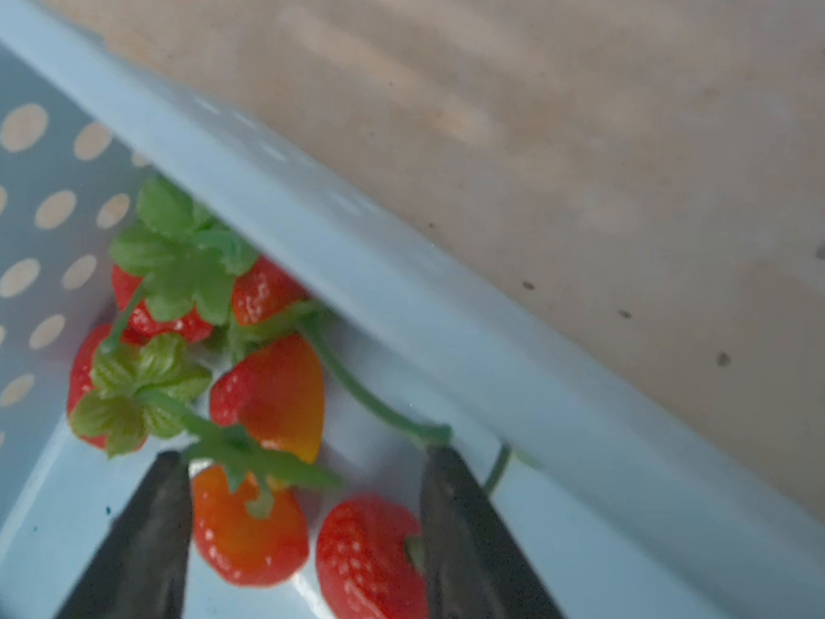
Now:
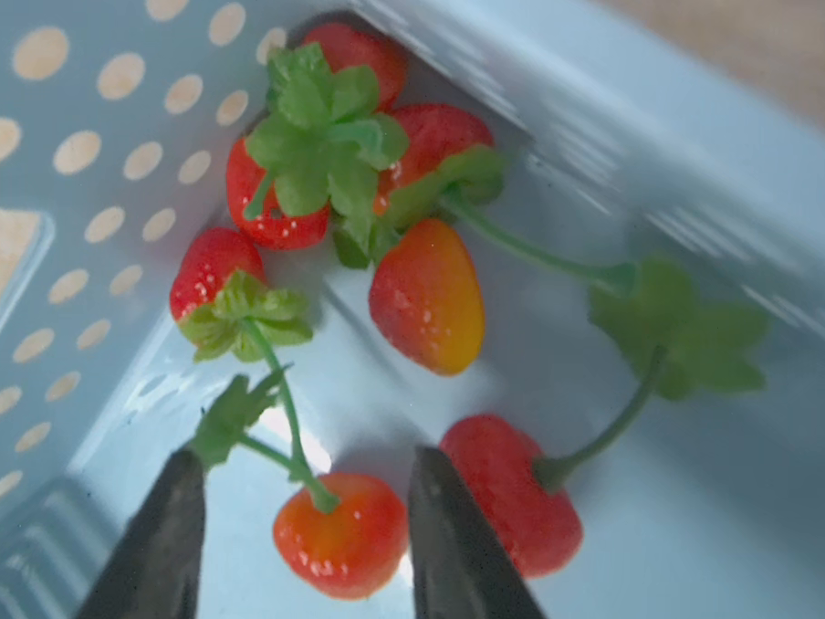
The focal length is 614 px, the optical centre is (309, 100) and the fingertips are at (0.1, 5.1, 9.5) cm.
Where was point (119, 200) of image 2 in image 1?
out of view
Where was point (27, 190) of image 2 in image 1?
out of view
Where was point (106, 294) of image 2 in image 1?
out of view
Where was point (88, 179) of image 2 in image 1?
out of view
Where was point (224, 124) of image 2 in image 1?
[106, 227]
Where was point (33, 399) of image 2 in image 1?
out of view
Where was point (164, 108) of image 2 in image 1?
[35, 226]
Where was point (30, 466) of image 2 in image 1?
out of view
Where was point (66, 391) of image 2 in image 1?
out of view
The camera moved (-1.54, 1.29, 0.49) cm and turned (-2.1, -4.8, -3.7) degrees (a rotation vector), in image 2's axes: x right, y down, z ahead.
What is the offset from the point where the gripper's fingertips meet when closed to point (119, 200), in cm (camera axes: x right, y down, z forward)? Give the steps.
In image 1: out of view, so can't triangulate
Estimated depth ≈ 11.6 cm
Right of the camera = (x - centre x) * depth / focal length = (119 - 309) * 11.6 / 614 = -3.6 cm
Down from the camera = (y - centre y) * depth / focal length = (200 - 100) * 11.6 / 614 = 1.9 cm
From the fingertips = (right, down, depth) - fingertips = (-3.6, 1.9, 11.6) - (0.1, 5.1, 9.5) = (-3.7, -3.2, 2.1) cm
If I closed now, would that point be between the fingertips? no
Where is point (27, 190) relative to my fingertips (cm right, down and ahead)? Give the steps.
In image 1: out of view, so can't triangulate
Estimated depth ≈ 9.8 cm
Right of the camera = (x - centre x) * depth / focal length = (27 - 309) * 9.8 / 614 = -4.5 cm
Down from the camera = (y - centre y) * depth / focal length = (190 - 100) * 9.8 / 614 = 1.4 cm
From the fingertips = (right, down, depth) - fingertips = (-4.5, 1.4, 9.8) - (0.1, 5.1, 9.5) = (-4.6, -3.7, 0.3) cm
If I closed now, would that point be between the fingertips? no
